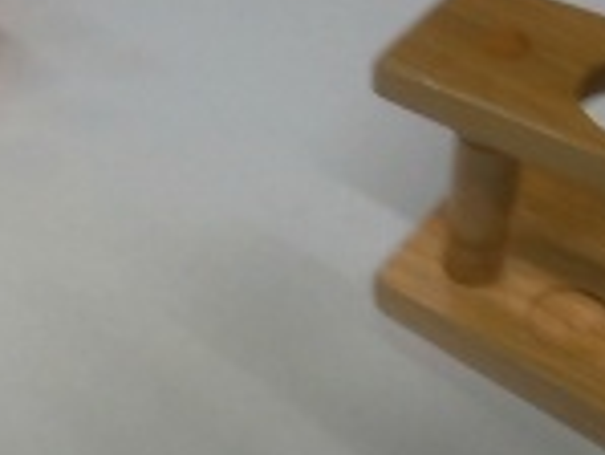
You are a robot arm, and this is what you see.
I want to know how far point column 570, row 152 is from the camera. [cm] 15.5 cm
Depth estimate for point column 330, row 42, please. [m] 0.309 m
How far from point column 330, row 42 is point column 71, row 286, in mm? 127 mm
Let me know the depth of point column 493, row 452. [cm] 21.1 cm
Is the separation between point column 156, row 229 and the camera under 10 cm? no
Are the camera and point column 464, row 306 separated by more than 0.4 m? no
